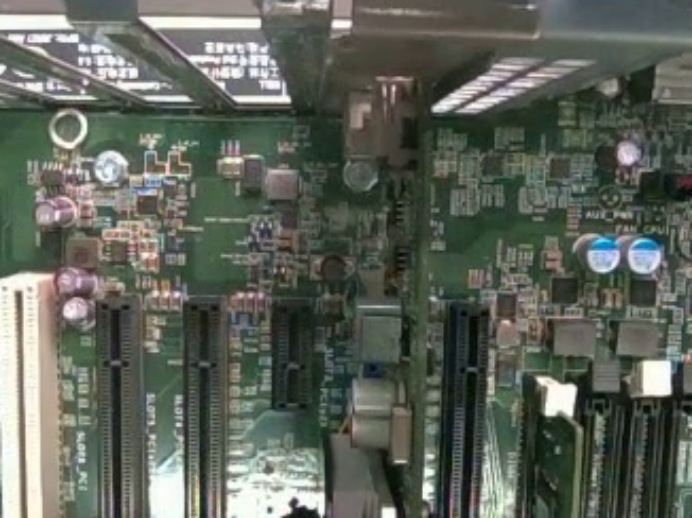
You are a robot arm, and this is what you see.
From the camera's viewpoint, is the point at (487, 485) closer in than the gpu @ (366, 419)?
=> no
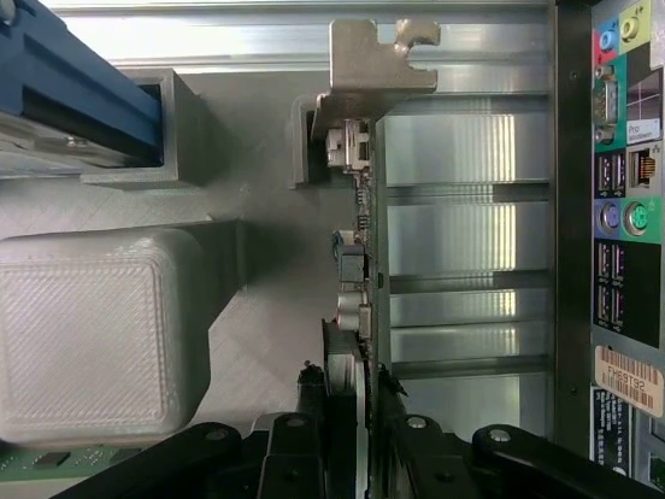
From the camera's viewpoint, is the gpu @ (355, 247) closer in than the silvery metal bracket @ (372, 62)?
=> no
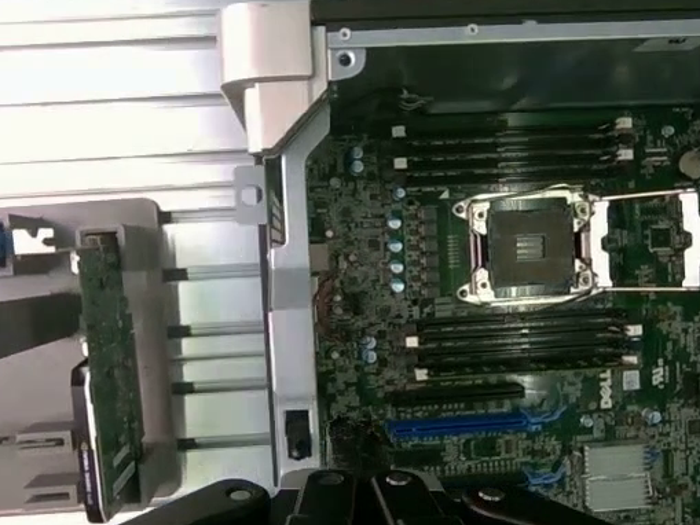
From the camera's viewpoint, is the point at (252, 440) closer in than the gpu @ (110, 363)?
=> no
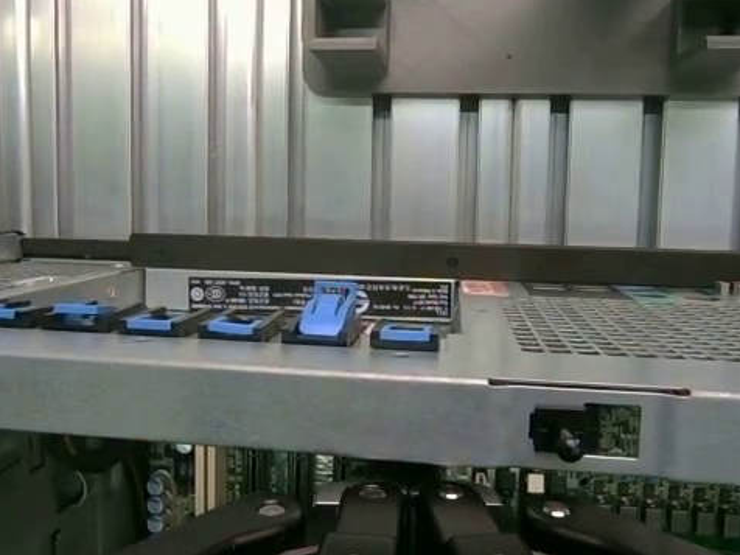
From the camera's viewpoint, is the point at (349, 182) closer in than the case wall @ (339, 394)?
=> no
